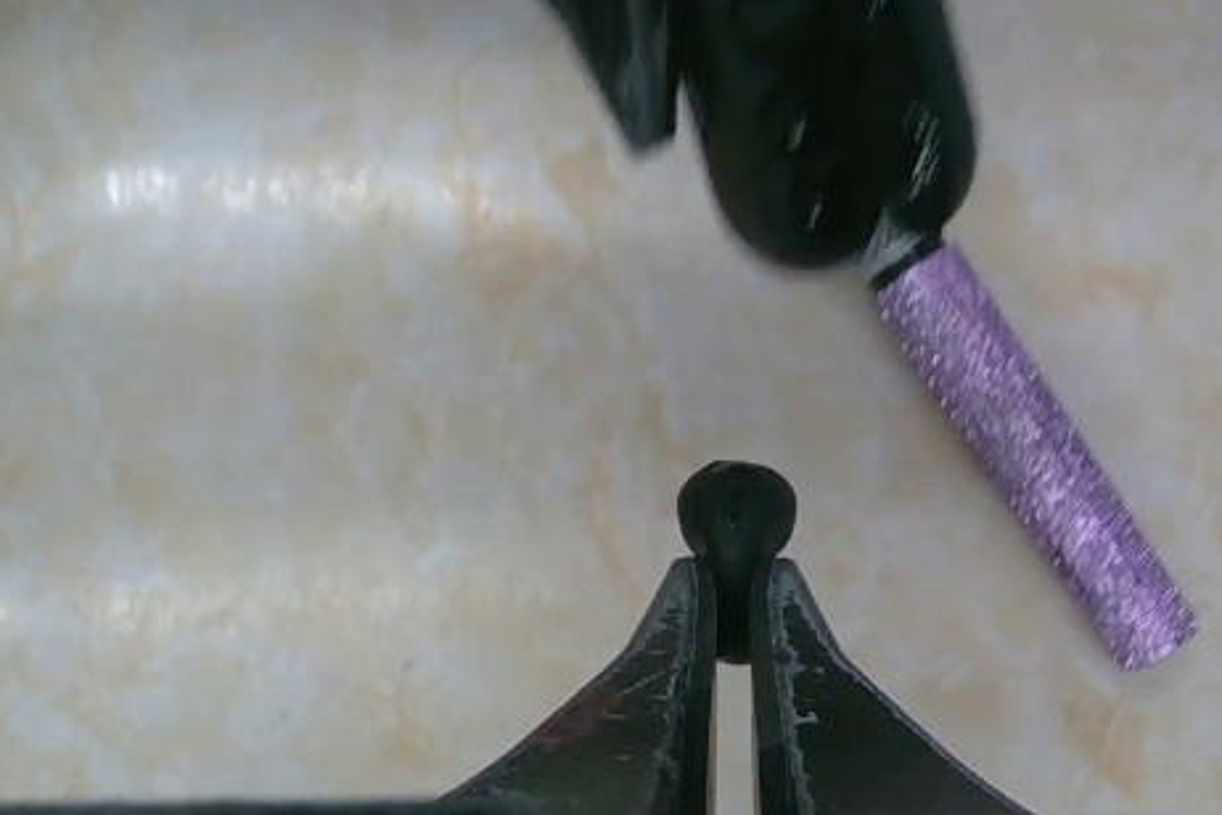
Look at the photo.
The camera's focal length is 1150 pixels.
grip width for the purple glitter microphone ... 0.041 metres
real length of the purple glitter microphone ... 0.183 metres
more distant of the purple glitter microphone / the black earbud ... the purple glitter microphone
